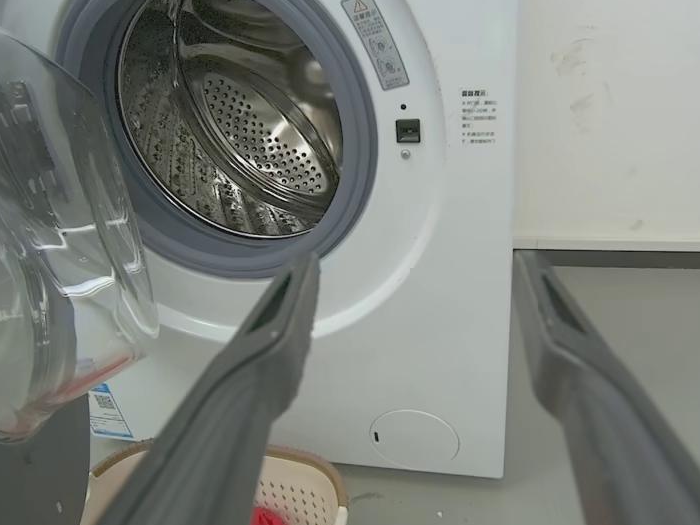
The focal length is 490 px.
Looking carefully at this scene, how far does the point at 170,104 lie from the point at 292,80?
0.687 feet

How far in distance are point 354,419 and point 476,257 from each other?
0.288 m

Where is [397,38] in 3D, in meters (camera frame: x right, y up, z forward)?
(0.040, 0.193, 0.414)

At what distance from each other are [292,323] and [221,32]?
0.869 meters

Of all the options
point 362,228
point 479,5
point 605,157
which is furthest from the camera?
point 605,157

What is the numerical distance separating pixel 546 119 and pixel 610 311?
41.0cm

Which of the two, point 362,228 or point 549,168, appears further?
point 549,168

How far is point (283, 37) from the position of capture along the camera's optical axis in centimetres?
81.3

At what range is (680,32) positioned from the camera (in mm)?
820

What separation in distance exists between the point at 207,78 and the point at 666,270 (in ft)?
3.384

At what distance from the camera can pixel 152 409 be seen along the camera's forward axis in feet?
2.404

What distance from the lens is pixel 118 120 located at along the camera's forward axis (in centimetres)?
61.1

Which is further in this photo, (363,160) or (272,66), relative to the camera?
(272,66)

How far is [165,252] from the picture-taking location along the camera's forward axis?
0.603 metres

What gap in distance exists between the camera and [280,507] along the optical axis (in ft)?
1.993

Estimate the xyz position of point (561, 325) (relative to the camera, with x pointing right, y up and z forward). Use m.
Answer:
(0.040, -0.012, 0.090)

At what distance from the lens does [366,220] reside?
0.514m

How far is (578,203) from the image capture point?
102.2 centimetres

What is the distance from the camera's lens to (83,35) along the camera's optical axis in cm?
49.8

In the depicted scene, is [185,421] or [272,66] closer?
[185,421]

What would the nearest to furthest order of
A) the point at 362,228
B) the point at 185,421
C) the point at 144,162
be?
the point at 185,421 < the point at 362,228 < the point at 144,162

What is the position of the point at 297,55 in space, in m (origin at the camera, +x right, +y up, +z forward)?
(-0.088, 0.345, 0.820)

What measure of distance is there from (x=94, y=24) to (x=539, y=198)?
0.865 metres
